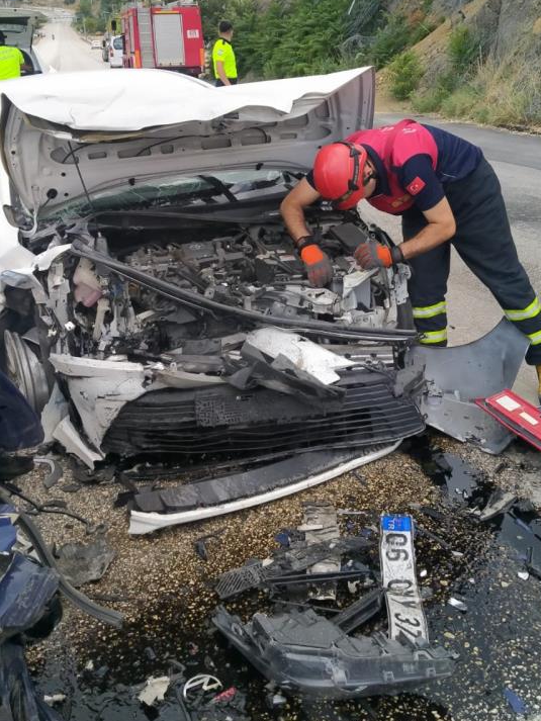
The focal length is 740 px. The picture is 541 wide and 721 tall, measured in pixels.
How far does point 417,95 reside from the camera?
17.2 m

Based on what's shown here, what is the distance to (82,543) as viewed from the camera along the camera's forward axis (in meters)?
3.14

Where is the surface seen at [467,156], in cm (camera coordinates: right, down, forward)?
(106, -110, 388)

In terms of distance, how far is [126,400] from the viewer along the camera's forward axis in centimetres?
323

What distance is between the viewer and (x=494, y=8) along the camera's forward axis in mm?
16759

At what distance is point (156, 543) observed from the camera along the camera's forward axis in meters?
3.12

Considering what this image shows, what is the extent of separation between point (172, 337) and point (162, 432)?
1.76ft

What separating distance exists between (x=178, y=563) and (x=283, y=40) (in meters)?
24.8

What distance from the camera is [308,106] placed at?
377 cm

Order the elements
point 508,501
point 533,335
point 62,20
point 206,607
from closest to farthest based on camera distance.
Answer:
point 206,607, point 508,501, point 533,335, point 62,20

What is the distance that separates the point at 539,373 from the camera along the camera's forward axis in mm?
4107

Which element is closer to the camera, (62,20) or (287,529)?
(287,529)

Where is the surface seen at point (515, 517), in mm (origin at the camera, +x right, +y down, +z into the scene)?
(1051, 670, 3195)

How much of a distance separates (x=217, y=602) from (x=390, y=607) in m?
0.63

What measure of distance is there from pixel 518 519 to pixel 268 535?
1068 mm

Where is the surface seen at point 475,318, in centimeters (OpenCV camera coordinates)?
(149, -31, 532)

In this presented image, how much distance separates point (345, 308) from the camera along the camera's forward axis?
3.76m

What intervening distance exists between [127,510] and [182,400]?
1.80 feet

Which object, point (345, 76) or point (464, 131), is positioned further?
point (464, 131)

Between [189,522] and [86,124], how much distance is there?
6.04 ft

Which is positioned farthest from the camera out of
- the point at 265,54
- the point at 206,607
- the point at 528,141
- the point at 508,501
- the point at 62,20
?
the point at 62,20

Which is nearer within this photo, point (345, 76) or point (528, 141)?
point (345, 76)

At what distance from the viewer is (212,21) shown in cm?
2920
